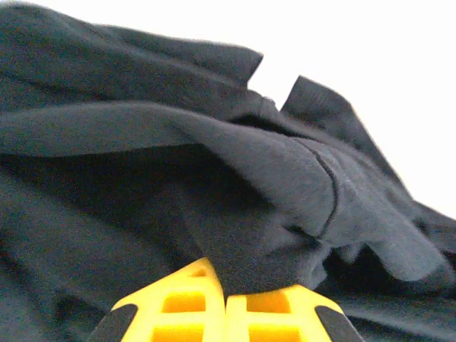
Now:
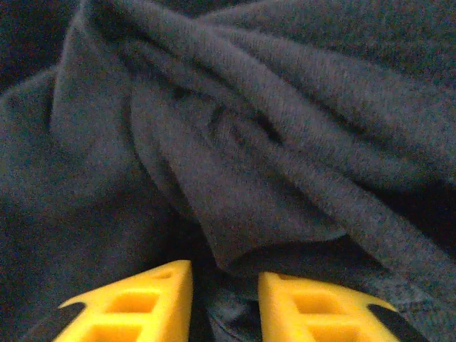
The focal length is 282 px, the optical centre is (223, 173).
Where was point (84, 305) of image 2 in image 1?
on the gripper
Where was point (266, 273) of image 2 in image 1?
on the gripper
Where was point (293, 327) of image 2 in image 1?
on the gripper
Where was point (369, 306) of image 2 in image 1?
on the gripper
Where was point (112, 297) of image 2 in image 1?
on the gripper
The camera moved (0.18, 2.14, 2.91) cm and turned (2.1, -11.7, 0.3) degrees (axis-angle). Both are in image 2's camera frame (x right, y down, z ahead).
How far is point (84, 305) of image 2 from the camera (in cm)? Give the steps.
In image 1: it moves with the camera, so can't triangulate
Depth by eye ≈ 6.3 cm
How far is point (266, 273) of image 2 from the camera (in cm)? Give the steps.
In image 1: it moves with the camera, so can't triangulate
Depth by eye ≈ 8.1 cm
